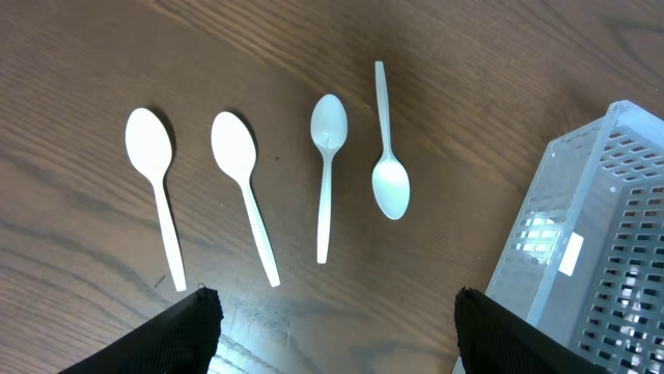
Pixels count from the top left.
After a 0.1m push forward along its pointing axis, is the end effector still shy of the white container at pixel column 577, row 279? yes
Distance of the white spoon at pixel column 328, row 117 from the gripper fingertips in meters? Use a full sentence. From the fingertips, the distance to the white spoon at pixel column 328, row 117 comes to 0.267m.
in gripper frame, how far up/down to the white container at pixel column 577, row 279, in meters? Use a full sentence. The gripper's vertical error to the white container at pixel column 577, row 279, expressed in its own frame, is 0.172m down.
